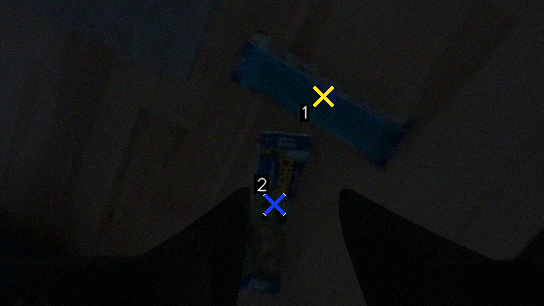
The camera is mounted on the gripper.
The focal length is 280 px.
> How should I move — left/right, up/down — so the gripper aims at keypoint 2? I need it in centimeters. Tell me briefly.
1.0 centimetres left and 5.2 centimetres down, roughly.
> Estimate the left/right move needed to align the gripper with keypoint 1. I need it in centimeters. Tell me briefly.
Something like 2.3 centimetres right.
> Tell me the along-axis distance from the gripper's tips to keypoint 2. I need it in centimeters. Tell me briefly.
Around 8.9 centimetres to go.
